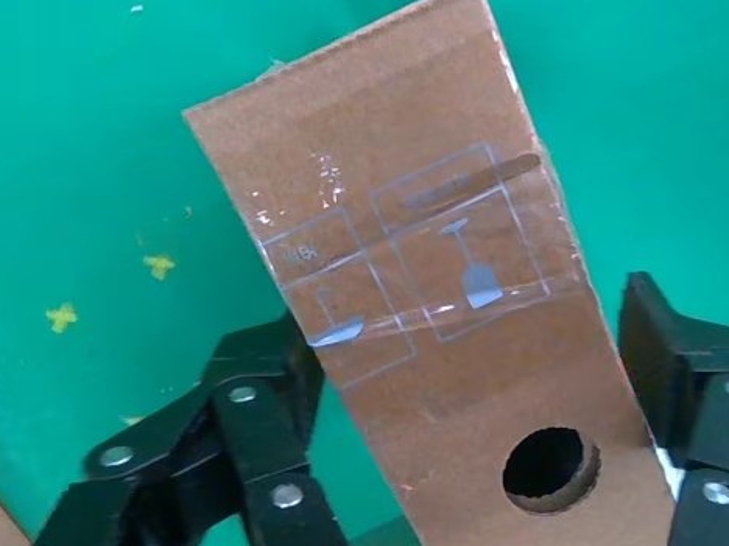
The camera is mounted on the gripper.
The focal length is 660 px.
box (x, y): x=424, y=255
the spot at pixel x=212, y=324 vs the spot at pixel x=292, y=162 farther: the spot at pixel x=212, y=324
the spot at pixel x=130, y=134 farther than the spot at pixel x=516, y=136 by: 106 millimeters
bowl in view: N
